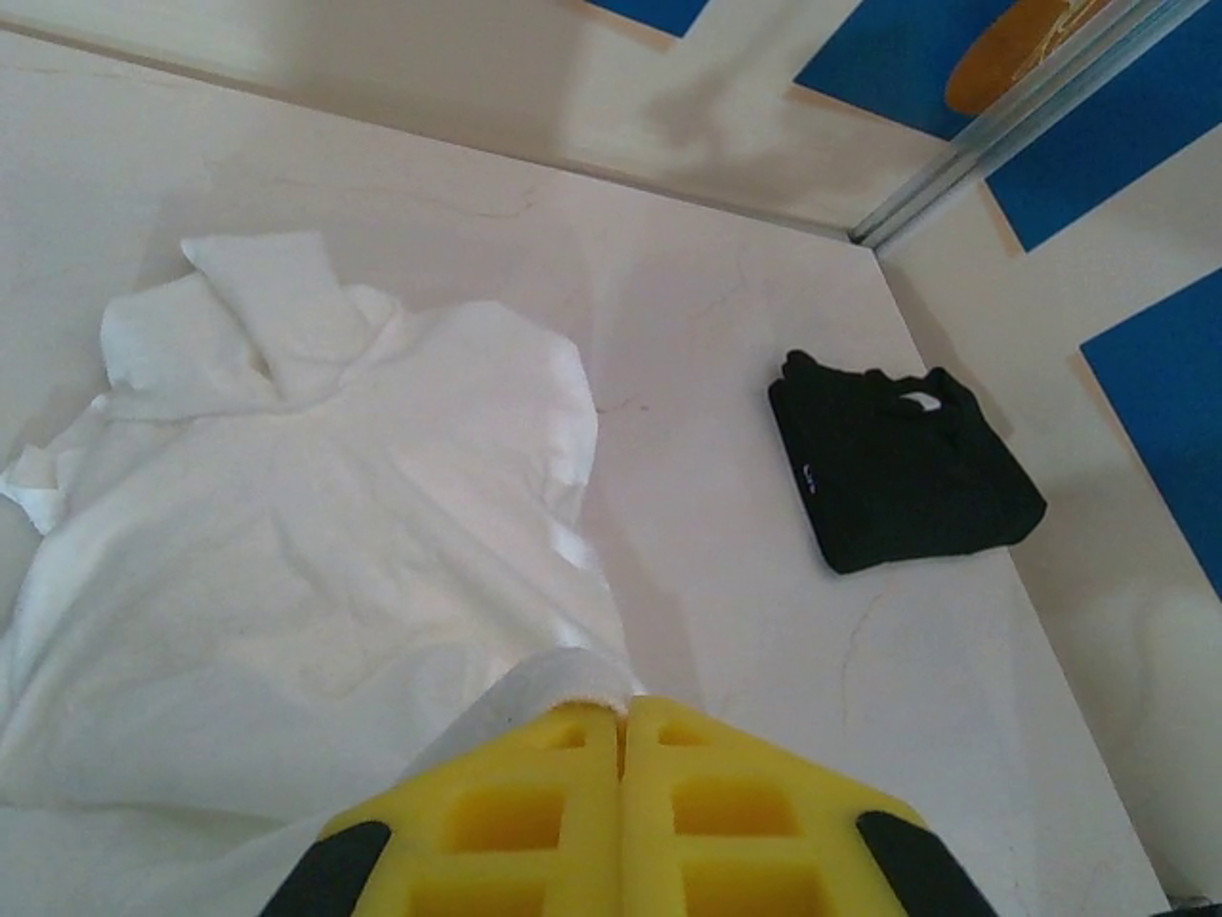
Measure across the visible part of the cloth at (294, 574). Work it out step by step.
Actual size ~ 27.6 cm
Endpoints: (29, 574), (600, 574)
Size in the image = 600 - 29 = 571 px
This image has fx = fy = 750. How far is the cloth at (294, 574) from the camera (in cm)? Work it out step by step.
Depth = focal length * actual size / size in the image = 750 * 27.6 / 571 = 36.3 cm
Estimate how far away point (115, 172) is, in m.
0.410
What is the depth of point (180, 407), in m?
0.358
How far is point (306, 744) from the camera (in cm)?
33.4
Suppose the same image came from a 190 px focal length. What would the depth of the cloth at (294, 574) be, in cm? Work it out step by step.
Depth = focal length * actual size / size in the image = 190 * 27.6 / 571 = 9.2 cm
